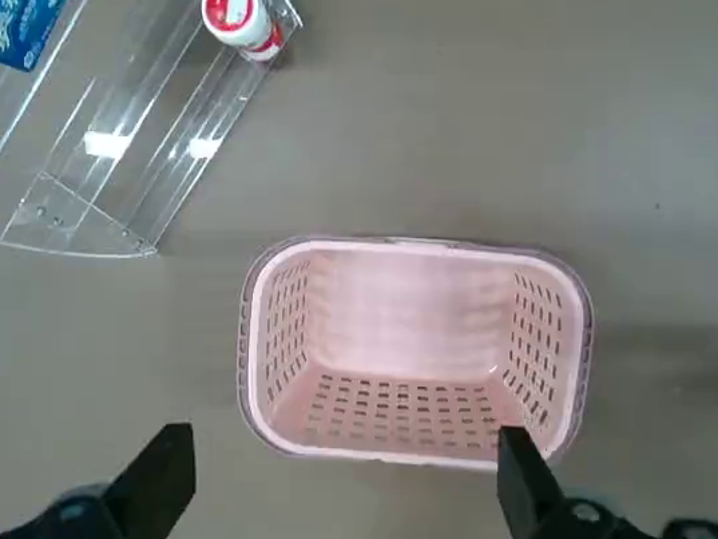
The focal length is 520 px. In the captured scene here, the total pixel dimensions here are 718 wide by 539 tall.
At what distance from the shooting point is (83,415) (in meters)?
0.662

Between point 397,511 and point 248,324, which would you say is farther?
point 397,511

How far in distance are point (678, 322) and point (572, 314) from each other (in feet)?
0.842

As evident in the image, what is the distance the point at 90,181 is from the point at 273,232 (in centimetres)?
22.3

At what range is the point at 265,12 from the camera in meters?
0.481

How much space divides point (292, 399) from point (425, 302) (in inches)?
7.48

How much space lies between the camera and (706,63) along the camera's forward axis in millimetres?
552

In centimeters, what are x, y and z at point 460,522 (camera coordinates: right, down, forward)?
(12.8, 31.9, 64.9)

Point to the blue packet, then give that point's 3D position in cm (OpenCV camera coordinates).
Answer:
(7, 11), at (-23.8, -17.5, 35.6)

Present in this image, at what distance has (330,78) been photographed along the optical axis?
58.3 cm

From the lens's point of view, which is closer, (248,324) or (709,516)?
(248,324)

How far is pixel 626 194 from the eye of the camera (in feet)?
1.898

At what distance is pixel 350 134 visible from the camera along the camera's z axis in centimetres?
59.1

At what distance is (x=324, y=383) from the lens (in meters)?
0.595

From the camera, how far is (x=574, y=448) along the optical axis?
0.626 meters

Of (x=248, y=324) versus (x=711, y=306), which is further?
(x=711, y=306)

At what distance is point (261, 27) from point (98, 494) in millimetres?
469

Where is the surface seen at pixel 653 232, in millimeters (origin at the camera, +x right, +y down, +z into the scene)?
(339, -43, 583)

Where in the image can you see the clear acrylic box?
(107, 166)
